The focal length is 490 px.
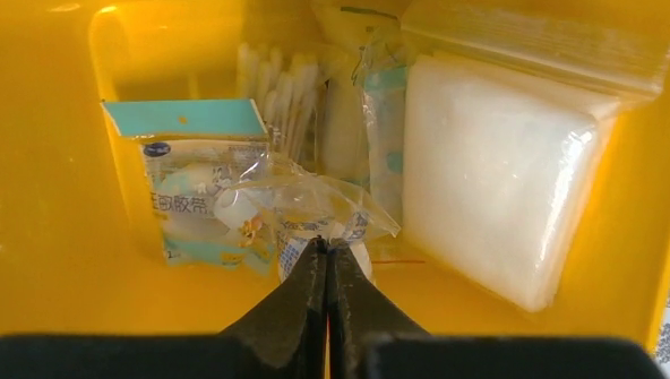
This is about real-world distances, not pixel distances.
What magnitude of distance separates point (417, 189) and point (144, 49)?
5.63 inches

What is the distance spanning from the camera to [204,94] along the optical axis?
23.8 centimetres

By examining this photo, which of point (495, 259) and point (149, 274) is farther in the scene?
point (149, 274)

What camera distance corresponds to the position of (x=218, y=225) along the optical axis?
237 millimetres

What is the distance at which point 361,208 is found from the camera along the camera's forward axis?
229 millimetres

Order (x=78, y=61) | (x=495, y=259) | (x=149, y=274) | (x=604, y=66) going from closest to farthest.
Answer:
(x=604, y=66)
(x=495, y=259)
(x=78, y=61)
(x=149, y=274)

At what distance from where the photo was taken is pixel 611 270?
16.6 centimetres

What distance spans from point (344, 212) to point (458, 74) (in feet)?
0.275

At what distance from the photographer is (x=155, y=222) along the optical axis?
26.2 cm

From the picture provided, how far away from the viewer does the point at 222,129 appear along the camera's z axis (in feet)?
0.709

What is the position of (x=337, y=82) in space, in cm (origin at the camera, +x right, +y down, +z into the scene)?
(0.1, -4.8, 21.7)

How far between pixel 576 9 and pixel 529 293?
0.356 feet

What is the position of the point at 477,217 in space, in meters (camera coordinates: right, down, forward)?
(0.056, 0.011, 0.193)

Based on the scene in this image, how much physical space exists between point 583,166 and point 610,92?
0.080ft

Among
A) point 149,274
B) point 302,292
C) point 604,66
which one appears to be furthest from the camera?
point 149,274

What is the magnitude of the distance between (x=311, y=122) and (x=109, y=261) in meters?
0.121

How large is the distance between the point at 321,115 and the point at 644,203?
13.3cm

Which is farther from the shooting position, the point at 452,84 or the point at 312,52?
the point at 312,52

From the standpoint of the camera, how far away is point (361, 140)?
220 millimetres

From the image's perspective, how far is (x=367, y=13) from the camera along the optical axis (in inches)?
8.11

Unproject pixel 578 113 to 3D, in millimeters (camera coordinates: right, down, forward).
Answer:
(76, -24, 153)

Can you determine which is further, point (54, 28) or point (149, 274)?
point (149, 274)

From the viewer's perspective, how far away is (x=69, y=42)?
212 mm
